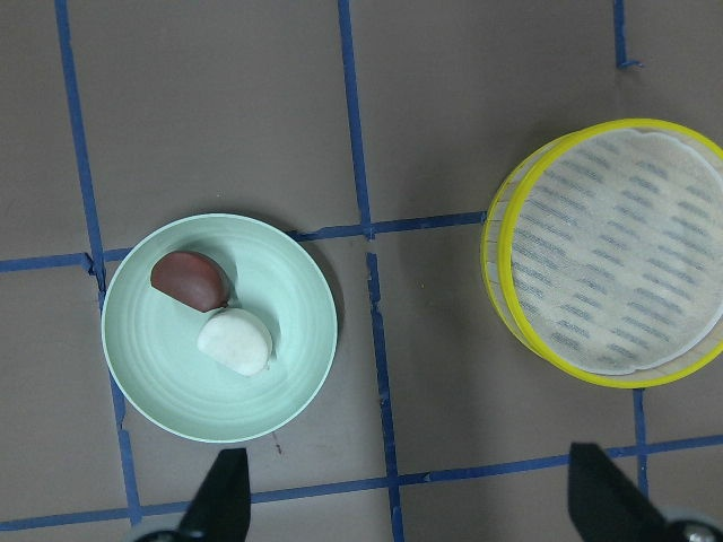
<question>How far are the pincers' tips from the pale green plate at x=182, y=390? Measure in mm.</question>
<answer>Close to 366 mm.</answer>
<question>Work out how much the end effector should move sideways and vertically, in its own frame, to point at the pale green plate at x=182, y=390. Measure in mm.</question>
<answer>You'd move 180 mm to the left and 84 mm down.</answer>
